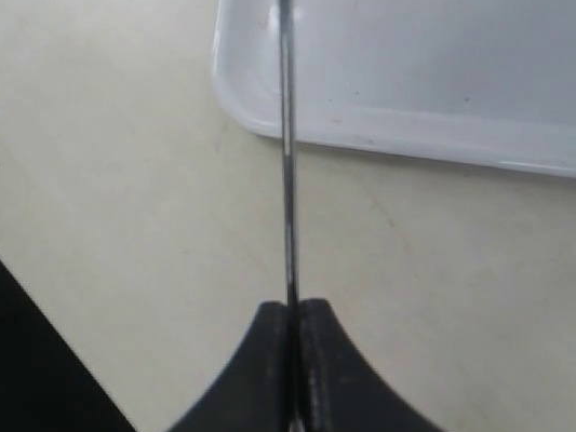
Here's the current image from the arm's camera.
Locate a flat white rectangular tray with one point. x=431, y=135
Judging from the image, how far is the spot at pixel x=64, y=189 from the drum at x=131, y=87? I'd need a view that shows the drum, and this one doesn't.
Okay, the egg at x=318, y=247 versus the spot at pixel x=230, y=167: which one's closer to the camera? I'd need a view that shows the egg, and this one doesn't.
